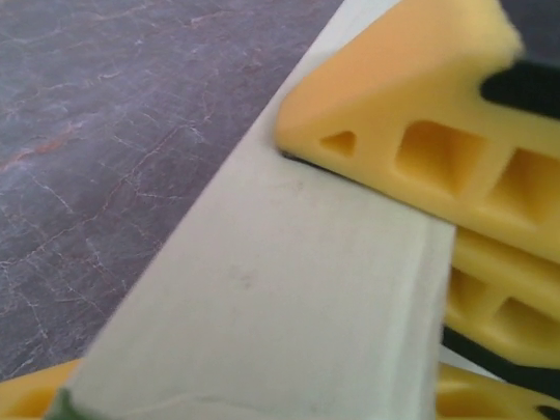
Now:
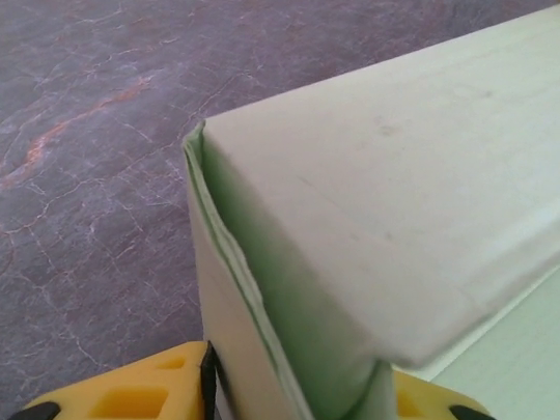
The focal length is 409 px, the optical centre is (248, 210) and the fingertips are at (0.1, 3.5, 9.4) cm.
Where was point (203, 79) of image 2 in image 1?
[142, 130]
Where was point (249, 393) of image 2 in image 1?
out of view
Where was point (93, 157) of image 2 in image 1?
[0, 230]
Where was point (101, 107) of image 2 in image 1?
[18, 160]
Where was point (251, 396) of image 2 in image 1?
out of view
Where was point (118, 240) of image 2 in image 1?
[16, 350]
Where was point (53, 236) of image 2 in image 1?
out of view
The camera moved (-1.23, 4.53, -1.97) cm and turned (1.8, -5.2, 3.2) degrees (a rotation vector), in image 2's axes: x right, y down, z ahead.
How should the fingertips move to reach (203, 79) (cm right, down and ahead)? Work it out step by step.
Match in image 1: (142, 130)
Lens distortion: small
Without the rotation = (142, 130) rotated by (-1.8, 5.2, -3.2) degrees = (177, 150)
Shift in y = 150 − 79 = 71 px
Pixels from centre = 150 − 210 = -60 px
Depth = (focal length × move down − pixels from centre × move ahead) / shift = (409 × 4.53 − (-60) × (-1.97)) / 71 = (1852.77 − 118.2) / 71 = 1734.57 / 71 = 24.4 cm
Right of the camera = (x − centre x) × depth / focal length = (203 − 248) × 24.4 / 409 = -2.7 cm
Down from the camera = (y − centre y) × depth / focal length = (79 − 210) × 24.4 / 409 = -7.8 cm
From the fingertips = (right, down, depth) − fingertips = (-2.7, -7.8, 24.4) − (0.1, 3.5, 9.4) = (-2.8, -11.3, 15.0) cm
Between the fingers? no
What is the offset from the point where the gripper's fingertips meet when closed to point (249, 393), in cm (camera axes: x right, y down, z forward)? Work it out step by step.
Match in image 1: out of view, so can't triangulate
Depth ≈ 7.6 cm
Right of the camera = (x − centre x) × depth / focal length = (249 − 248) × 7.6 / 409 = 0.0 cm
Down from the camera = (y − centre y) × depth / focal length = (393 − 210) × 7.6 / 409 = 3.4 cm
From the fingertips = (right, down, depth) − fingertips = (0.0, 3.4, 7.6) − (0.1, 3.5, 9.4) = (-0.1, -0.1, -1.8) cm
Between the fingers? yes
